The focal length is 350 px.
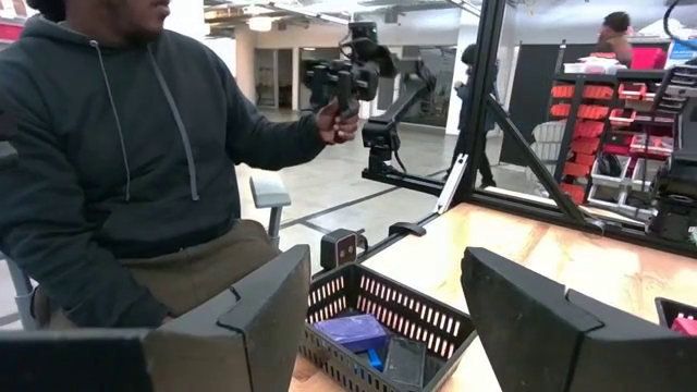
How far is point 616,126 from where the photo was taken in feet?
7.010

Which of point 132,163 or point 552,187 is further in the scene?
point 552,187

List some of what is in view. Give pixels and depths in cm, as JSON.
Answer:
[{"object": "dark hoodie", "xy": [110, 163], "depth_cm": 42.5}]

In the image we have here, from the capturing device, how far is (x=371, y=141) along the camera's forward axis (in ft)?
2.943

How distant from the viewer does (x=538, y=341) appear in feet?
0.225

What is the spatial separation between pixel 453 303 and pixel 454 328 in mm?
111

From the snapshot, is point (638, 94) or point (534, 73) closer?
point (638, 94)

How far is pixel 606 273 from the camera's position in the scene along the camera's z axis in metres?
0.511

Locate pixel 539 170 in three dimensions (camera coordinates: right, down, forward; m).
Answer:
(0.377, -0.055, 0.698)

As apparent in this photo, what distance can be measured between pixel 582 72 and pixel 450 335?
2.516 meters

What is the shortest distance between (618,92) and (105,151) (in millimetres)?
2629

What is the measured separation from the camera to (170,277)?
1.523 ft

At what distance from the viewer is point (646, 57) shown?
200.1cm

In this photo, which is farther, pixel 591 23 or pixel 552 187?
pixel 591 23

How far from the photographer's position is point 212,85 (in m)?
0.534

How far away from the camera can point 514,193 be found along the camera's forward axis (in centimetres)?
79.7

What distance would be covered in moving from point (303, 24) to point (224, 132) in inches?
171.86

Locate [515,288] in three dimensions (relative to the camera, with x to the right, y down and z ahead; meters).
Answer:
(0.036, 0.019, 0.076)
